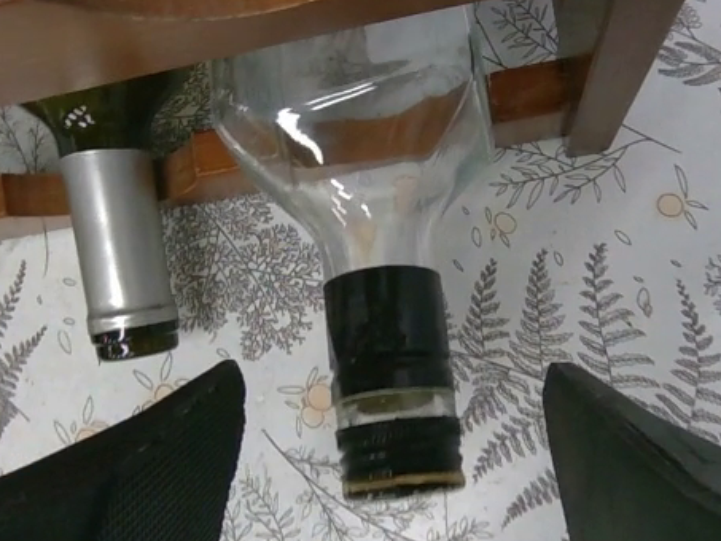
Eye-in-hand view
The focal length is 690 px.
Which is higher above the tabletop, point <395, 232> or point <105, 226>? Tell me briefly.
It's point <395, 232>.
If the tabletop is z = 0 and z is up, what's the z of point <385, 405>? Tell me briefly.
It's 94 millimetres up.
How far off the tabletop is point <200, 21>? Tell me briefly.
It's 132 millimetres up.
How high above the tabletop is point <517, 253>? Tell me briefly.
It's 0 millimetres up.
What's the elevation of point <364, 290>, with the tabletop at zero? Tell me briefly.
Its height is 88 millimetres.
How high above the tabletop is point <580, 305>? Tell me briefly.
It's 0 millimetres up.
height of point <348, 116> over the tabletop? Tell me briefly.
Its height is 82 millimetres.
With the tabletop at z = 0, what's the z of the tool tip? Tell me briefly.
The tips are 96 millimetres up.
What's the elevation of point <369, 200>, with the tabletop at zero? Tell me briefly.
Its height is 80 millimetres.
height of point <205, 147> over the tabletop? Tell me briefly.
Its height is 42 millimetres.
